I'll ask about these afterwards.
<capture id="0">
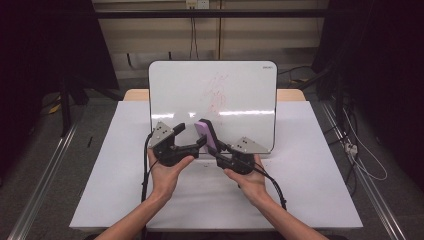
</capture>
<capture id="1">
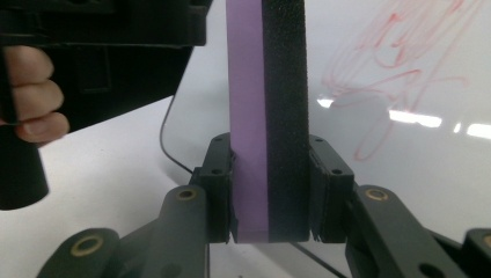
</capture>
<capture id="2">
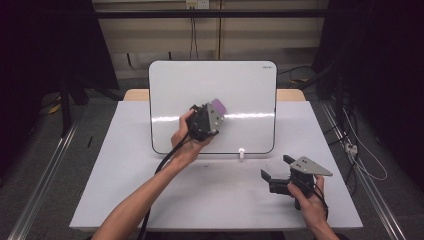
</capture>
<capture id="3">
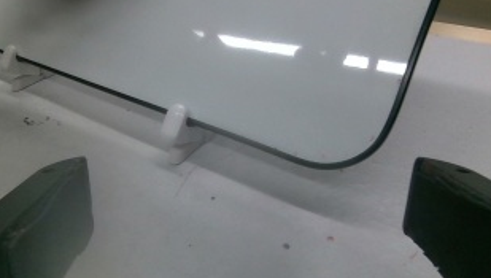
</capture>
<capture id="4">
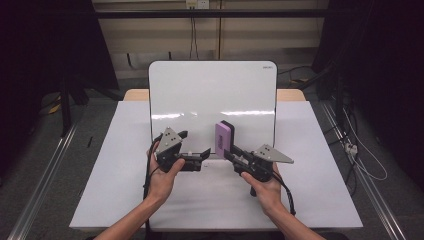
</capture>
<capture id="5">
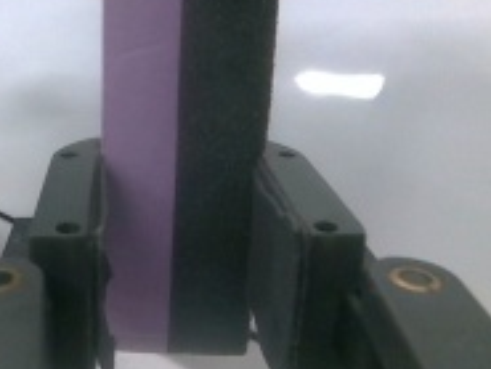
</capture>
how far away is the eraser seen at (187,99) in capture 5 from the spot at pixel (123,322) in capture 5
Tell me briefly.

About 3.7 centimeters.

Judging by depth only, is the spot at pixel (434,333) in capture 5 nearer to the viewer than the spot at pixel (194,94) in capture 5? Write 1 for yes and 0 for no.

1

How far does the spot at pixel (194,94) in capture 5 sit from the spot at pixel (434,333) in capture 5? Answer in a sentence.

They're about 4.5 centimeters apart.

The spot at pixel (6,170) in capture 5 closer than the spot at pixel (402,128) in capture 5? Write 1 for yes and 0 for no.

0

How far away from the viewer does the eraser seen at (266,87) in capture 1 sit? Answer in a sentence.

It's about 7.6 centimeters away.

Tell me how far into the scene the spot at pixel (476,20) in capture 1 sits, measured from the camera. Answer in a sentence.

The depth is 13.0 centimeters.

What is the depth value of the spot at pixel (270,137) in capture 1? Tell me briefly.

Looks like 7.7 centimeters.

